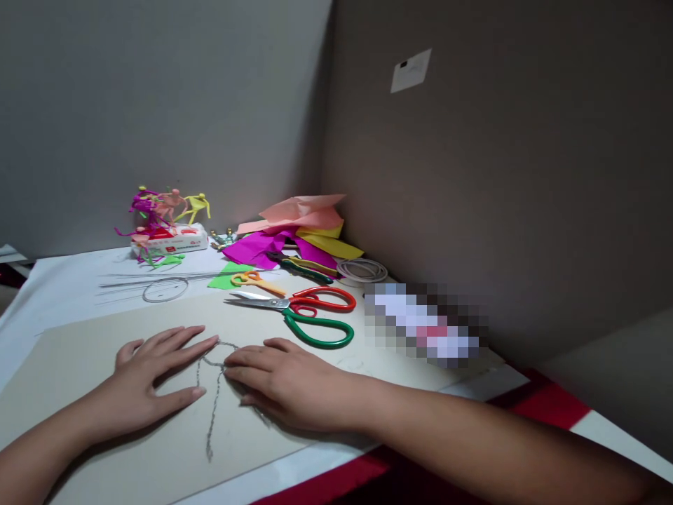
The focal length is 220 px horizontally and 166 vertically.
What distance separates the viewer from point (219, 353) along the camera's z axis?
0.884 ft

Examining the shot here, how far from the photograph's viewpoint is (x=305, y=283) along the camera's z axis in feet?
1.38

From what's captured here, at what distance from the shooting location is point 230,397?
0.23 meters

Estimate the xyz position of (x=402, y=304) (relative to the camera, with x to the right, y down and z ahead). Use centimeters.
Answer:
(10.2, 11.2, 39.0)

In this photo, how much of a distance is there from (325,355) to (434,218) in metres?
0.48

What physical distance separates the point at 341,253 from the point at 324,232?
0.09 metres

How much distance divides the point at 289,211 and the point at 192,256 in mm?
283

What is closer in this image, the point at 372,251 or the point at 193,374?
the point at 193,374

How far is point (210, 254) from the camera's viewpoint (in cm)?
48.5

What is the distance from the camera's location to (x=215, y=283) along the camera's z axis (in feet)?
1.30

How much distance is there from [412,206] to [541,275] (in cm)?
30.2

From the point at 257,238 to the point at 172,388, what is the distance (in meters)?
0.40

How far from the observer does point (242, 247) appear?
494 millimetres

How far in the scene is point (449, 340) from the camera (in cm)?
35.3

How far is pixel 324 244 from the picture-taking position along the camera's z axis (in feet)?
1.78

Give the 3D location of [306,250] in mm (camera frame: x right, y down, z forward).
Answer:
(-74, -6, 525)

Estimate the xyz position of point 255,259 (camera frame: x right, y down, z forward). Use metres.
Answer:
(-0.189, 0.023, 0.485)

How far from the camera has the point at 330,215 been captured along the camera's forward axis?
551 millimetres

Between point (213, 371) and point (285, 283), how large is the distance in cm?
21.1
